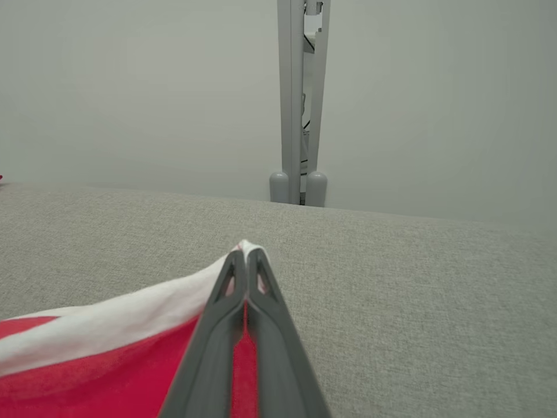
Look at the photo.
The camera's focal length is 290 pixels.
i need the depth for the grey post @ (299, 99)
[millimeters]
489 millimeters

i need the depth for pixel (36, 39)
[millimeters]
496 millimeters

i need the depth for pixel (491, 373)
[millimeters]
162 millimeters

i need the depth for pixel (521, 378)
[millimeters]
159 millimeters

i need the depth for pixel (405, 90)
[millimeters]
454 millimeters

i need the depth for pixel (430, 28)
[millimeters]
404 millimeters

